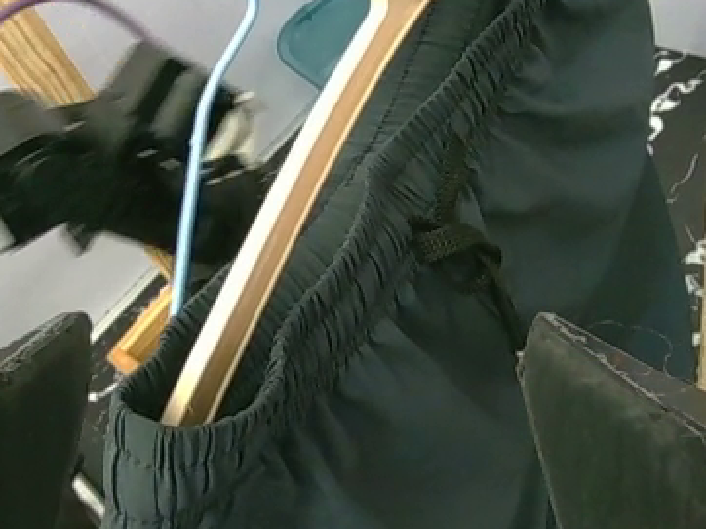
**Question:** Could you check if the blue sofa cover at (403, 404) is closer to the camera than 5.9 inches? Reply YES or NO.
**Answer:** Blue sofa cover not found.

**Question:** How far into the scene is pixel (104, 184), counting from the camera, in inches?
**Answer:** 17.0 inches.

